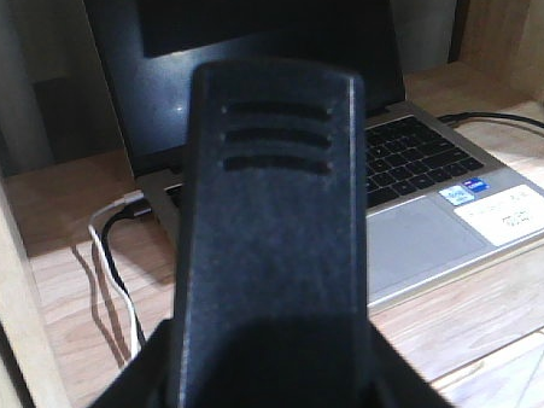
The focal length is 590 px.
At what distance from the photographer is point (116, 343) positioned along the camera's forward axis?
0.41 m

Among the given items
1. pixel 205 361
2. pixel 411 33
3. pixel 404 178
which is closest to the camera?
pixel 205 361

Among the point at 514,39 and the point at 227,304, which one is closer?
the point at 227,304

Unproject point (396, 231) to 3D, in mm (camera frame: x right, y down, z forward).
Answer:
(101, 22, 485)

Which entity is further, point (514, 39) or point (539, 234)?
point (514, 39)

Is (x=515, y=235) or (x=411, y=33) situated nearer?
(x=515, y=235)

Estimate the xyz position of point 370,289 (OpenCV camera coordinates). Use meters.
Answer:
(0.072, 0.062, 0.435)

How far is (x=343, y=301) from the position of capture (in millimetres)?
96

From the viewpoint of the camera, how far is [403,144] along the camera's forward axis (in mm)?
588

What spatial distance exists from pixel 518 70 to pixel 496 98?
0.150 ft

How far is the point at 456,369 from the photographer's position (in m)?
0.57

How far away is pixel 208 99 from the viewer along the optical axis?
0.10m

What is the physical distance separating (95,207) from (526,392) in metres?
0.52

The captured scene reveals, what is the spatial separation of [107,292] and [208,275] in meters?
0.38

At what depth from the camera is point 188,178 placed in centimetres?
10.1

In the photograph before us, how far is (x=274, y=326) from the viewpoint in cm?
9.4

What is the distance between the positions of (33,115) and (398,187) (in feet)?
1.27

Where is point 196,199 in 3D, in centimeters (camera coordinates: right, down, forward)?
(-1.3, -0.1, 9.9)

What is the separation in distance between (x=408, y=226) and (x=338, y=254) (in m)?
0.40

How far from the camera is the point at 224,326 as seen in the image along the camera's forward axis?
0.308ft

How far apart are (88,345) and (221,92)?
0.35 m

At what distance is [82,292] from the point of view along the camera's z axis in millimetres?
451

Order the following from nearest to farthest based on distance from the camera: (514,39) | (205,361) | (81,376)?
(205,361) → (81,376) → (514,39)
